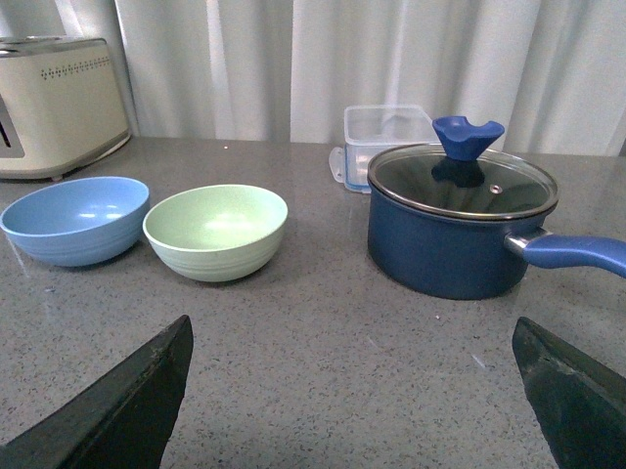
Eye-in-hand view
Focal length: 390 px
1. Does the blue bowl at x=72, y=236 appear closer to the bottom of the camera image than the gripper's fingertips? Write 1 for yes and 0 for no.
0.
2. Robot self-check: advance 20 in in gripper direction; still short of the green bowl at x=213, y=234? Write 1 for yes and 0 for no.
0
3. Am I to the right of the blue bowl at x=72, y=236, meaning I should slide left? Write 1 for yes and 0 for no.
1
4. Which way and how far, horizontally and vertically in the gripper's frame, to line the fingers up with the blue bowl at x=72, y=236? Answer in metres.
Left: 0.214 m, down: 0.094 m.
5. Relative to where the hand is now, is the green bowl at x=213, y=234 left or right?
Left.
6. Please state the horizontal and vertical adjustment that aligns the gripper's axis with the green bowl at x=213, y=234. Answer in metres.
Left: 0.115 m, down: 0.133 m.
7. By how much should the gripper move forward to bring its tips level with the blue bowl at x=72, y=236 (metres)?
Roughly 0.210 m.
